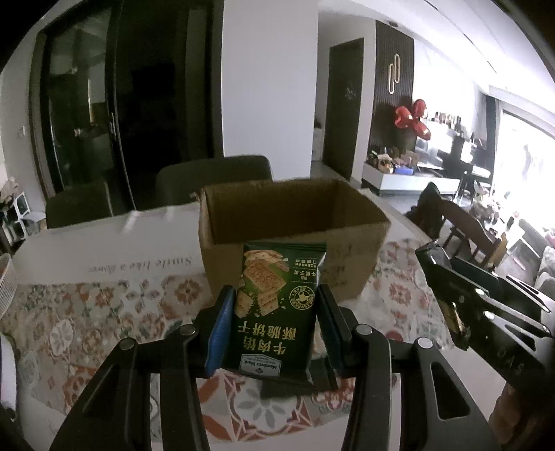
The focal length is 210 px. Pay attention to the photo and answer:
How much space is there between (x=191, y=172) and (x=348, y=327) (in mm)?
623

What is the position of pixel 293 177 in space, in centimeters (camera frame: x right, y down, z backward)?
(13.1, -41.3, -145.9)

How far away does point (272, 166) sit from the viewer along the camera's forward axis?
1.373 metres

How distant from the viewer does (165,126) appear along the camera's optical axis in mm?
1178

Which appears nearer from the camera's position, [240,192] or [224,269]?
[224,269]

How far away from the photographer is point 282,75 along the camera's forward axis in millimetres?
1023

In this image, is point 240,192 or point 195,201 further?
point 195,201

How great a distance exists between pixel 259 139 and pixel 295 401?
132.4cm

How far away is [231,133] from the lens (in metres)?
1.172

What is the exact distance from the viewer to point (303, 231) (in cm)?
39.3

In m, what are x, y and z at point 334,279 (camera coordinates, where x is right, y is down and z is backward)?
(0.080, 0.058, -0.273)

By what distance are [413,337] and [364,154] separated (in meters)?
2.575

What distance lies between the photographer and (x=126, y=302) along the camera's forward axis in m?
0.296

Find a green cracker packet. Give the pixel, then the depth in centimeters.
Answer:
(278, 305), 10.9 centimeters

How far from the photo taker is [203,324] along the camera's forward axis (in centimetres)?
8.3

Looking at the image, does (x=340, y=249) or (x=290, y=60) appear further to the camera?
(x=290, y=60)

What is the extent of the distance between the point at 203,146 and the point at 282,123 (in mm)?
554

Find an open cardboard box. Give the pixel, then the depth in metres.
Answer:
(295,215), 0.368 metres

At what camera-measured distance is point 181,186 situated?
1.924 ft
